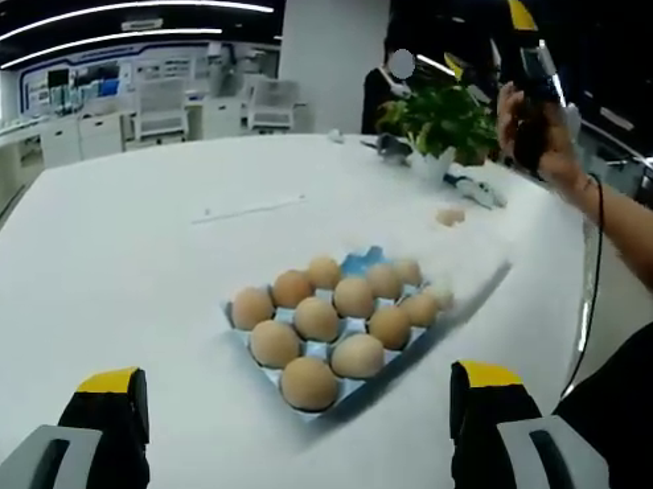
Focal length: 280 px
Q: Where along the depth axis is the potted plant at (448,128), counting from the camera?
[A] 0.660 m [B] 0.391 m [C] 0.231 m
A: A
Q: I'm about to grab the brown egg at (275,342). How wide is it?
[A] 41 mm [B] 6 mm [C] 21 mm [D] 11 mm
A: A
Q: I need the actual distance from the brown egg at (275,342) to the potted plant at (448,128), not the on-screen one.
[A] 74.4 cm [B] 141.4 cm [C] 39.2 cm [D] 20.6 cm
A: A
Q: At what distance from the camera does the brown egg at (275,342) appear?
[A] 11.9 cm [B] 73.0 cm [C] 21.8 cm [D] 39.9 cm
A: C
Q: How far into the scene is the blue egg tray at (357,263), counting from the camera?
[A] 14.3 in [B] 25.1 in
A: A
